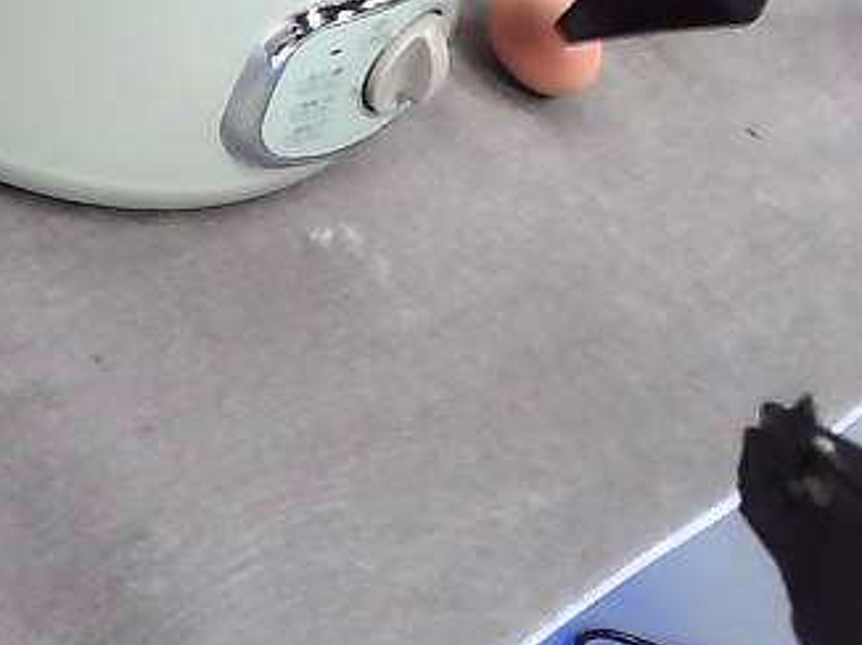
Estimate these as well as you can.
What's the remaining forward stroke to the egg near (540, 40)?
about 406 mm
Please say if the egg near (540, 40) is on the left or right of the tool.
right
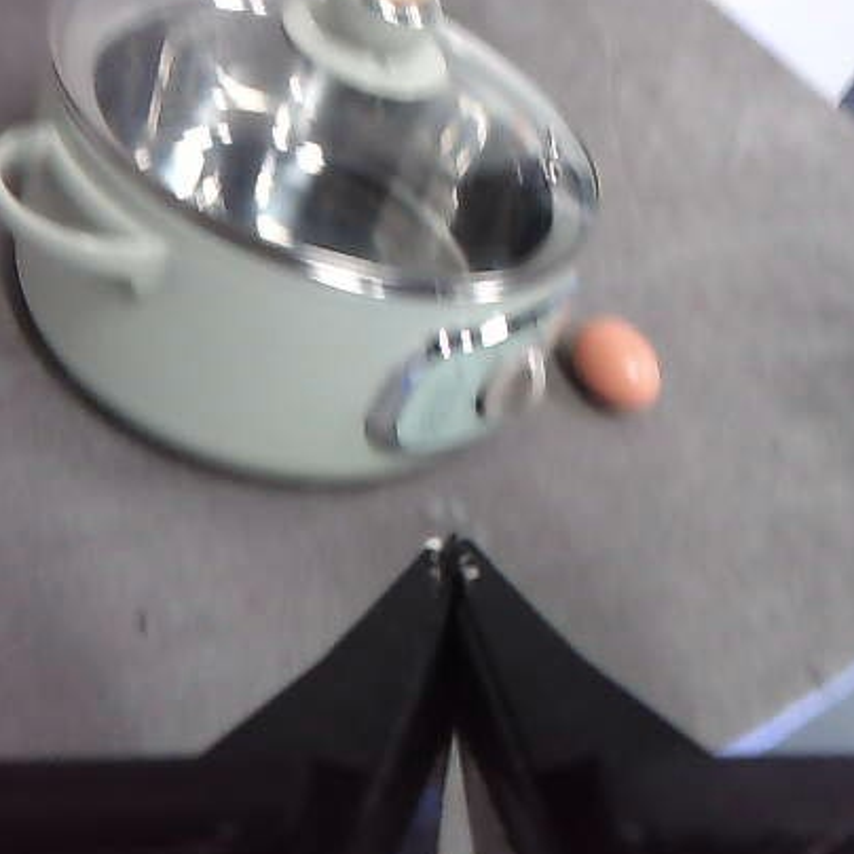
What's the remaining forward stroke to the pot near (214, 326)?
about 219 mm
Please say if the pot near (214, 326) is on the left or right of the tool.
left
